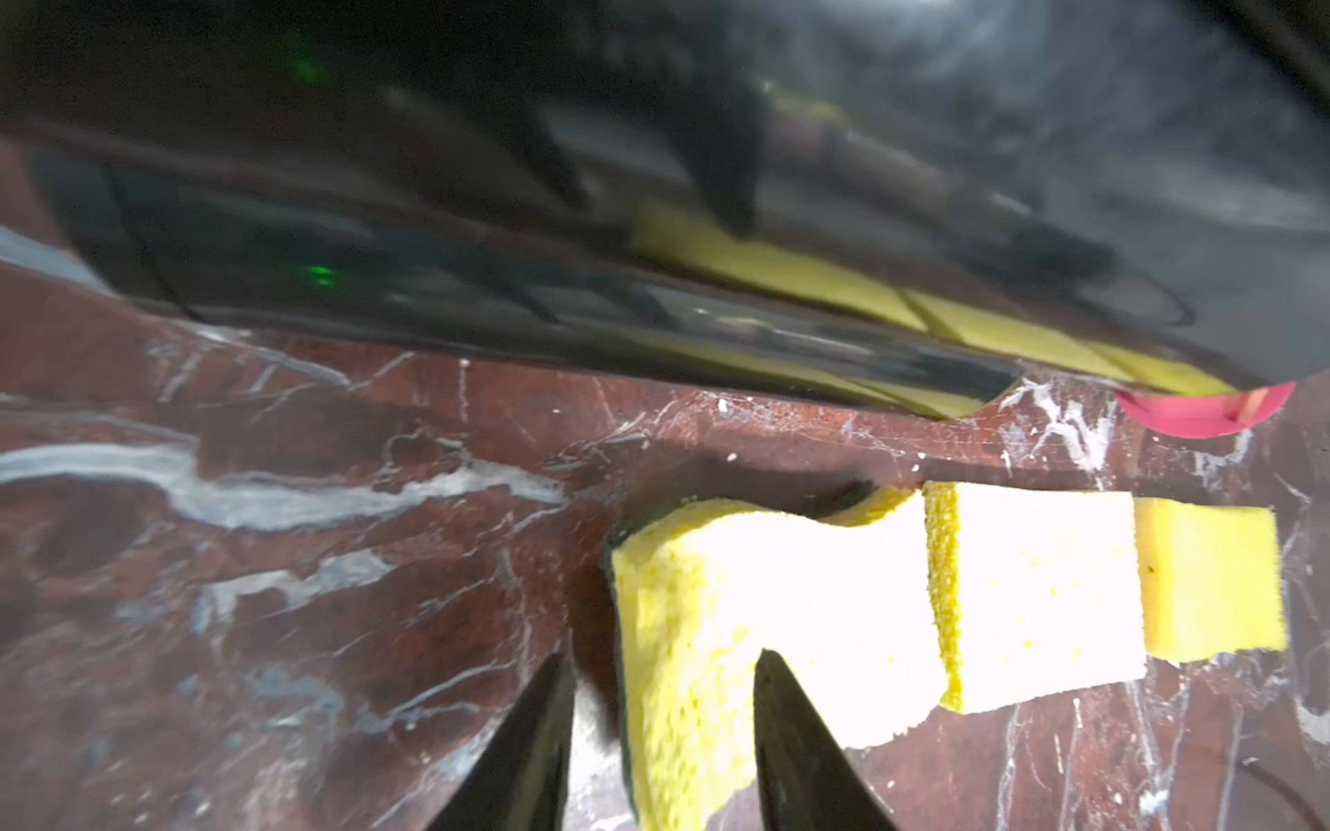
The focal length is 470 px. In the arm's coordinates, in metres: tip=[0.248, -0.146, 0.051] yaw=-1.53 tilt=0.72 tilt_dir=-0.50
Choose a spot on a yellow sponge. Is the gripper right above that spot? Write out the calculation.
Yellow sponge: at (1032, 555)
Where the gripper would land: (636, 653)
Offset right in the image ≈ 0.171 m
Offset up in the image ≈ 0.008 m
Image right, in the arm's axes = (cos(yaw), sin(yaw)) = (cos(-1.53), sin(-1.53)) = (0.041, -0.999)
Image up, in the arm's axes = (-sin(yaw), cos(yaw)) = (0.999, 0.041)
Move = offset right · image right + offset up · image up = 0.171 · (0.041, -0.999) + 0.008 · (0.999, 0.041) = (0.015, -0.171) m
Goal = tip + move = (0.248, -0.146) + (0.015, -0.171) = (0.263, -0.317) m
Distance to move = √(0.015² + (-0.171)²) = 0.172 m
Lined up (within 0.02 m)? 0.172 ≥ 0.02, so no
